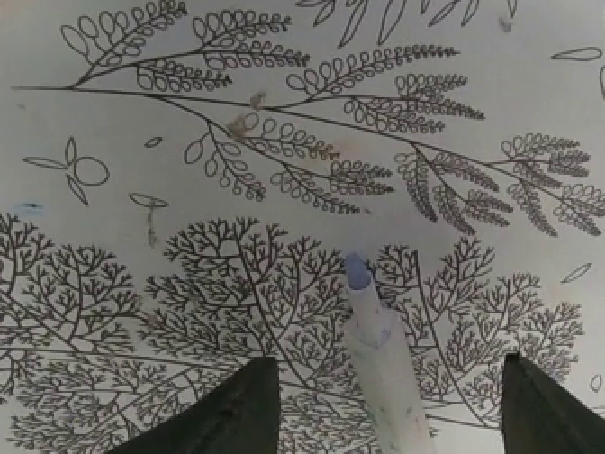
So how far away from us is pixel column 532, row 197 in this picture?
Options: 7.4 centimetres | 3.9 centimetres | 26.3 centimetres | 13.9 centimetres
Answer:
13.9 centimetres
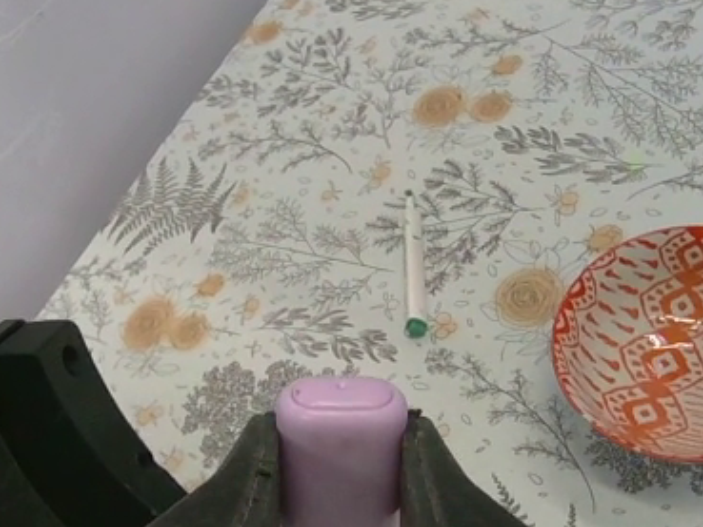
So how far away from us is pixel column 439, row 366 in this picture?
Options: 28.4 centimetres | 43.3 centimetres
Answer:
43.3 centimetres
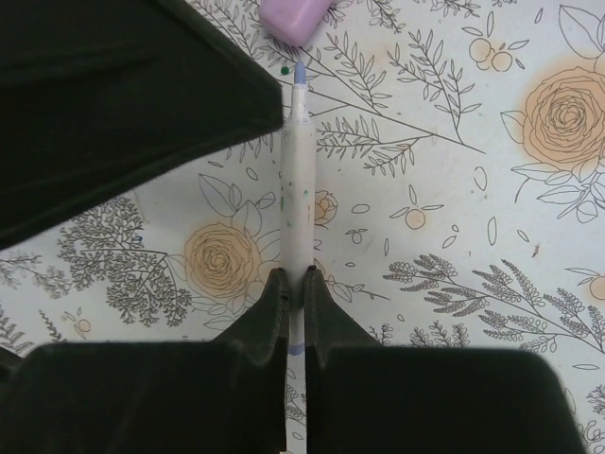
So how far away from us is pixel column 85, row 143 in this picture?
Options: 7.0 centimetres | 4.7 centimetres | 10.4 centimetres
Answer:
7.0 centimetres
